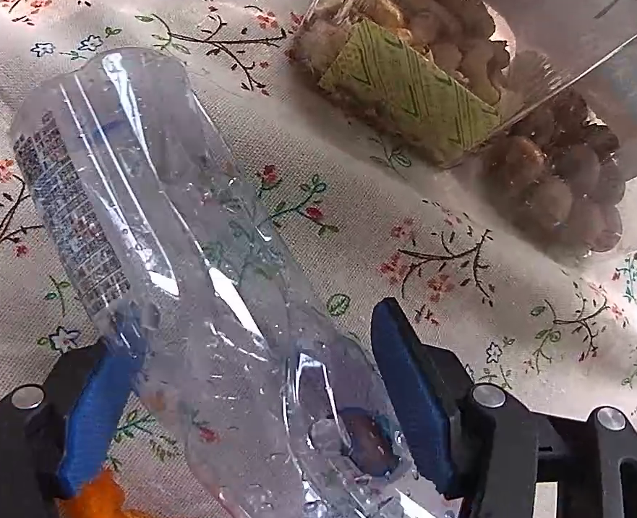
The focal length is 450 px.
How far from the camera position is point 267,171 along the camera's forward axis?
142 millimetres

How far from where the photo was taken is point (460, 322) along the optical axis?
0.17 metres

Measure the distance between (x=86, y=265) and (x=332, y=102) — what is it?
0.12 m

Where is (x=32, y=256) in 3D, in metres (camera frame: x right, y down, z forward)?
(-0.085, 0.002, 0.115)

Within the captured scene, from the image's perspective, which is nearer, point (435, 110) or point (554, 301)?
point (435, 110)

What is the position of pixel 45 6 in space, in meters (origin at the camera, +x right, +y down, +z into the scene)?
(-0.109, -0.100, 0.134)

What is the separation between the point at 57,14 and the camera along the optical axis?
0.13 m

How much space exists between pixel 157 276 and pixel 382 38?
0.11 meters

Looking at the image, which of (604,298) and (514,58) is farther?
(604,298)

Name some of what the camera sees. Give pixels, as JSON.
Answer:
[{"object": "crushed bottle", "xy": [210, 299]}, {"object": "clear jars", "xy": [521, 46]}]

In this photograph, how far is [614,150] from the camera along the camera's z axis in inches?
5.90

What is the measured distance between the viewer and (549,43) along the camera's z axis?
0.12 metres

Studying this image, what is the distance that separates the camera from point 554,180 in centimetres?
17.7

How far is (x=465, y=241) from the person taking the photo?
0.528 ft

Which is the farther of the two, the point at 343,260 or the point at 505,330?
the point at 505,330

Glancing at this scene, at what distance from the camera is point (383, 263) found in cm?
15.7

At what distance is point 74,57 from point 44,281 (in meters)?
0.08

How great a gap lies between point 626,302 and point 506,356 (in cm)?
11.2
